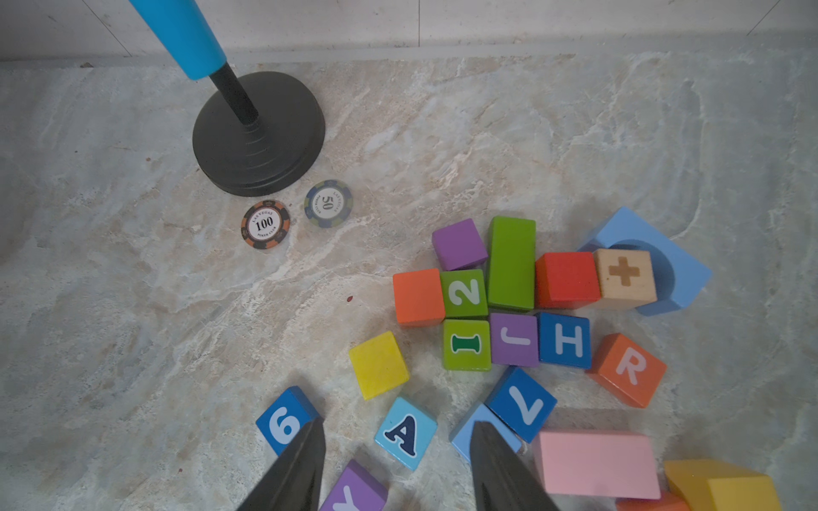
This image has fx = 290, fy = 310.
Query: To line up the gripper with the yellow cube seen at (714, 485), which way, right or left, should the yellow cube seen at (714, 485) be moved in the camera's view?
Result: Left
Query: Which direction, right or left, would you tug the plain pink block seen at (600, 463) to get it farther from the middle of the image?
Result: Right
